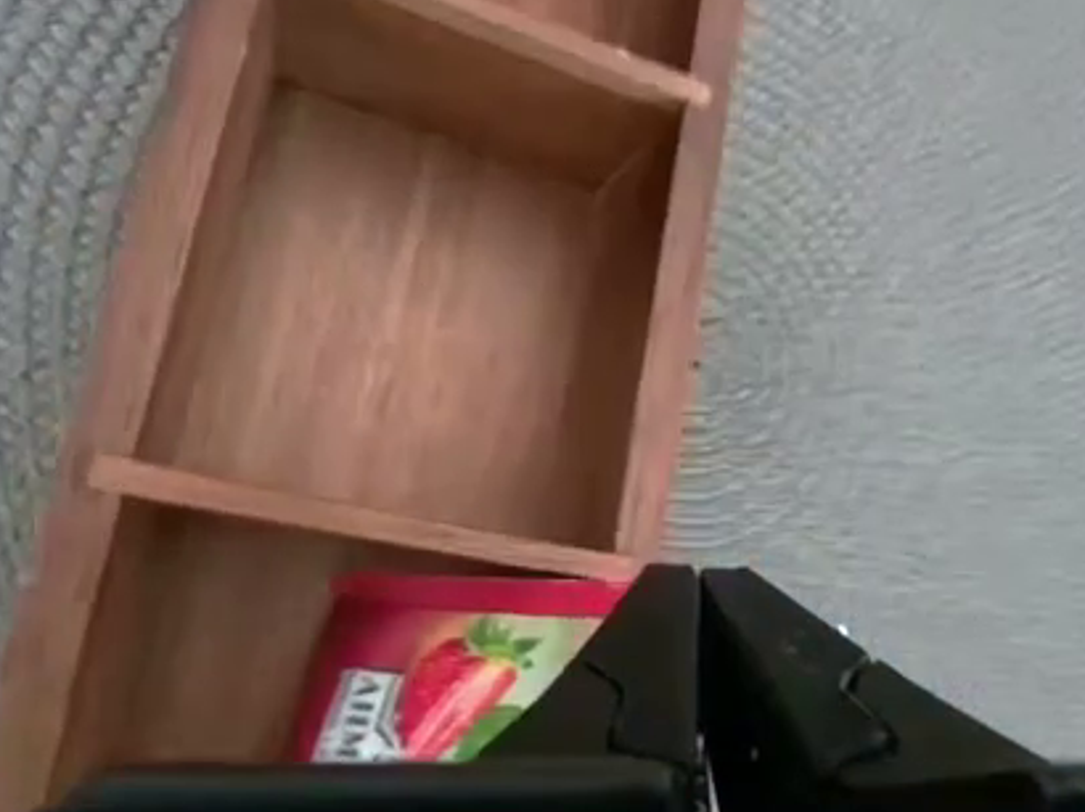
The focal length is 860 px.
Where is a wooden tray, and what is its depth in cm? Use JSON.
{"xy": [385, 392], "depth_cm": 15.4}
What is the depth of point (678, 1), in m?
0.152
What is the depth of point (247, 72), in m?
0.119
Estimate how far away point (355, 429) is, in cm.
15.1
